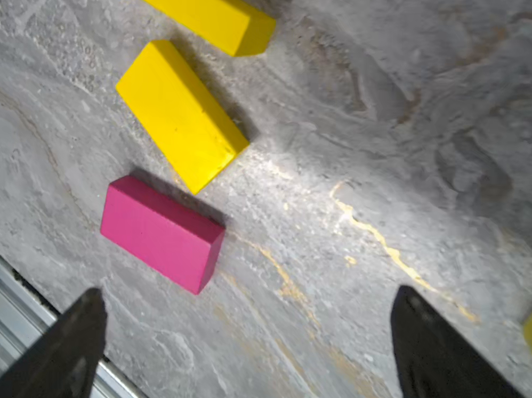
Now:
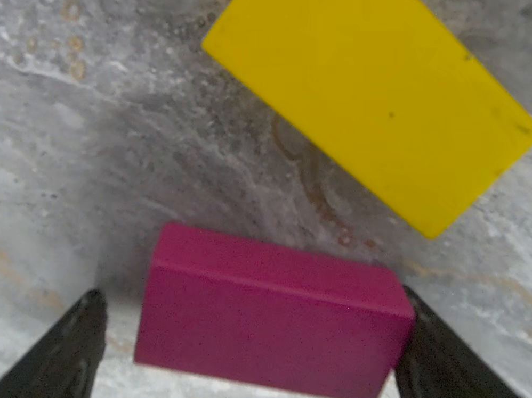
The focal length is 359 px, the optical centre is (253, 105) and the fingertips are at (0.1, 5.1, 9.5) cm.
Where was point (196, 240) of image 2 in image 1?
[122, 176]
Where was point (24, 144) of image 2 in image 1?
[69, 114]
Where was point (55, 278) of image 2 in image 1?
[70, 178]
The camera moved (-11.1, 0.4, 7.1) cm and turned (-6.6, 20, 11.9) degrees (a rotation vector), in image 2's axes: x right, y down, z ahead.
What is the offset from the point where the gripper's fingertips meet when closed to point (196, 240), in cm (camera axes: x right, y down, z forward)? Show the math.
Match in image 1: (122, 176)
Lens distortion: small
Without the rotation = (122, 176) rotated by (6.6, -20, -11.9) degrees = (-24, 189)
Parallax in x = -24 - 196 = -220 px
Pixels from centre = -24 - 253 = -277 px
Depth = (focal length * move right - pixels from centre * move ahead) / parallax = (359 * (-11.1) - (-277) * 7.1) / (-220) = (-3984.9 - (-1966.7)) / (-220) = -2018.2 / (-220) = 9.2 cm
Right of the camera ~ -1.4 cm
Down from the camera ~ 3.2 cm
From the fingertips = (right, down, depth) - fingertips = (-1.4, 3.2, 9.2) - (0.1, 5.1, 9.5) = (-1.5, -1.9, -0.3) cm
Between the fingers? no
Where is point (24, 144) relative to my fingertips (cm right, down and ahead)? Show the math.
Match in image 1: (69, 114)
Lens distortion: small
Without the rotation = (69, 114) rotated by (6.6, -20, -11.9) degrees = (-128, 134)
Parallax in x = -128 - 24 = -152 px
Pixels from centre = -128 - 253 = -381 px
Depth = (focal length * move right - pixels from centre * move ahead) / parallax = (359 * (-11.1) - (-381) * 7.1) / (-152) = (-3984.9 - (-2705.1)) / (-152) = -1279.8 / (-152) = 8.4 cm
Right of the camera = (x - centre x) * depth / focal length = (24 - 253) * 8.4 / 359 = -5.4 cm
Down from the camera = (y - centre y) * depth / focal length = (144 - 105) * 8.4 / 359 = 0.9 cm
From the fingertips = (right, down, depth) - fingertips = (-5.4, 0.9, 8.4) - (0.1, 5.1, 9.5) = (-5.5, -4.2, -1.1) cm
Between the fingers? no
